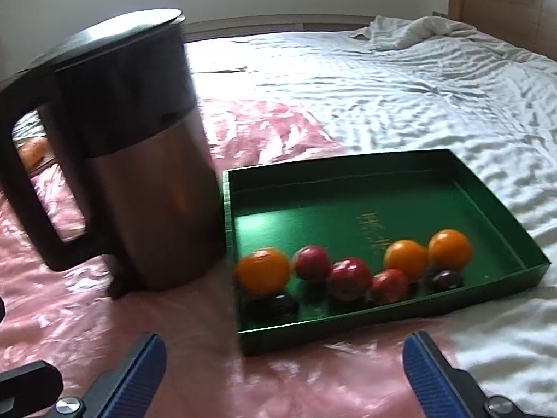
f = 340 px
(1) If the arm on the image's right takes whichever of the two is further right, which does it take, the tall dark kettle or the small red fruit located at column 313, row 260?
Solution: the small red fruit
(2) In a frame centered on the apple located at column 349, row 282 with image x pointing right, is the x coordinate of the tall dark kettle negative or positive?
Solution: negative
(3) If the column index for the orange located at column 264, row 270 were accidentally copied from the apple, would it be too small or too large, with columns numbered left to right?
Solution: too large
